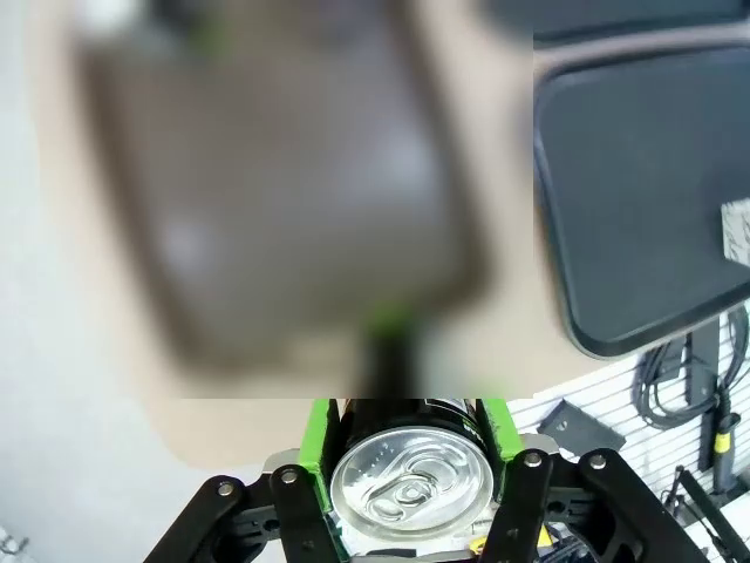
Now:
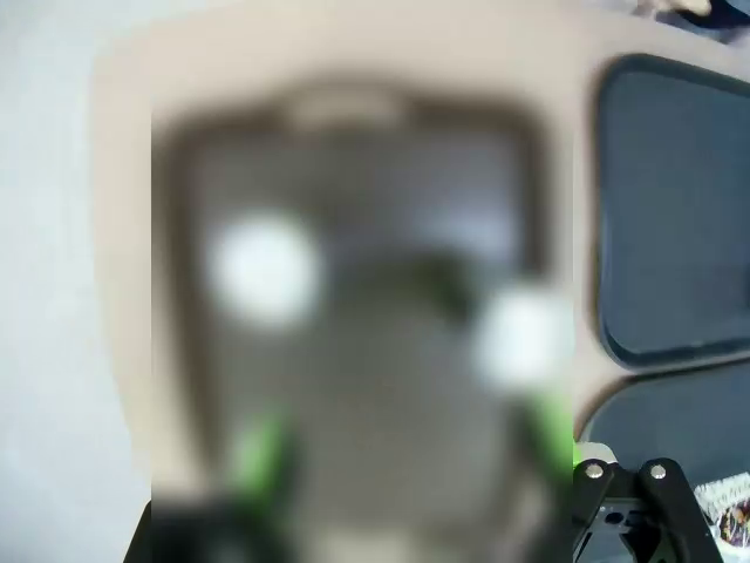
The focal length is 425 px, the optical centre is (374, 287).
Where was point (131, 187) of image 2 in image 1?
[52, 78]
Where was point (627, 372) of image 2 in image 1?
[540, 51]
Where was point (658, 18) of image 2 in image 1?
out of view
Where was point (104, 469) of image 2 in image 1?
[86, 365]
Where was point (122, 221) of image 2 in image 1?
[50, 107]
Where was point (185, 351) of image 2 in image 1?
[108, 179]
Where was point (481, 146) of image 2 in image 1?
out of view
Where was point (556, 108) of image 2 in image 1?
out of view
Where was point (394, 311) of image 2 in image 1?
[265, 60]
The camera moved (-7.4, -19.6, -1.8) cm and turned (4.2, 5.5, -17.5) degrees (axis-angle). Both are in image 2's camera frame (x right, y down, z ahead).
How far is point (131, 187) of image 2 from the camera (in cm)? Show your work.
Same point in image 1: (52, 78)
Lens distortion: too large to triangulate
Estimated depth ~ 30.8 cm
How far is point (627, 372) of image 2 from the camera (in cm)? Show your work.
Same point in image 1: (540, 51)
Lens distortion: too large to triangulate
Estimated depth ~ 32.6 cm
